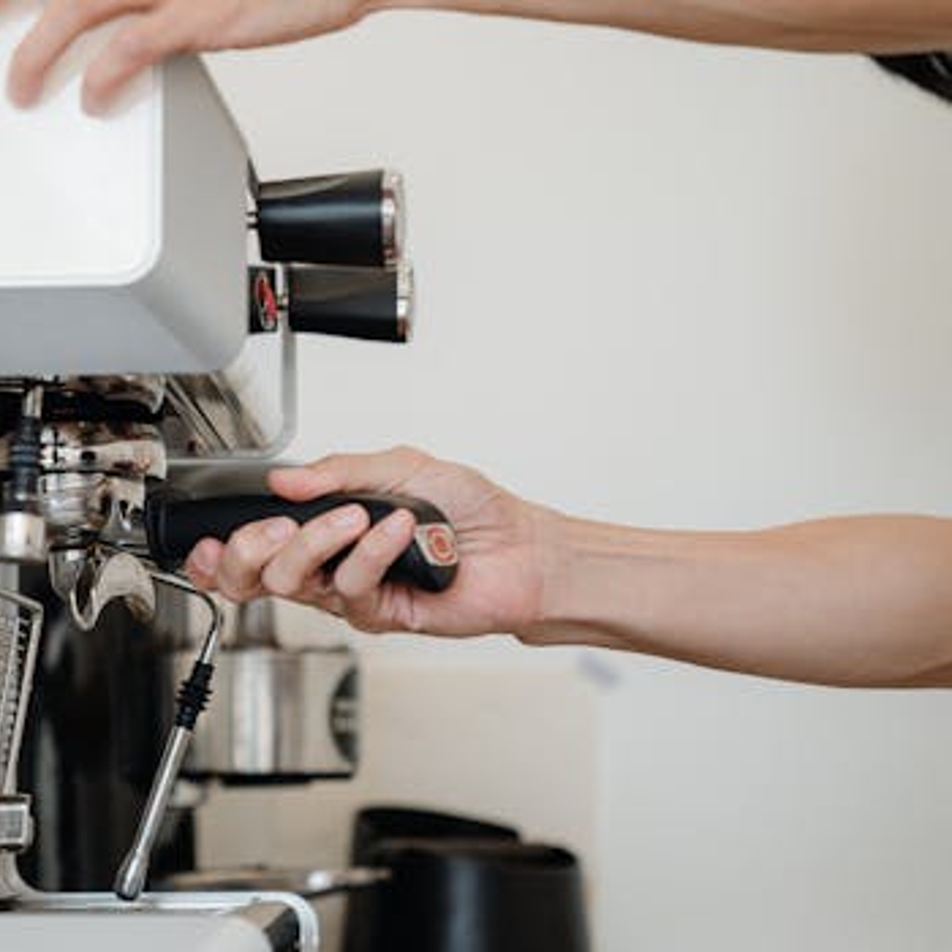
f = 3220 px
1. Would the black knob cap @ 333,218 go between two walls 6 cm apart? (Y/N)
Y
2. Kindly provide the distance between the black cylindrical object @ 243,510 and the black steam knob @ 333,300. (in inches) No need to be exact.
4 in
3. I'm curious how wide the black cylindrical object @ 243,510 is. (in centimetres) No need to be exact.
3 cm
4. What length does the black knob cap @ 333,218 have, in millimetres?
59 mm
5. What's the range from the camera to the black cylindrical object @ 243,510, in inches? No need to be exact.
51 in
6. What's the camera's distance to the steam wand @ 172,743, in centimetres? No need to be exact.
133 cm
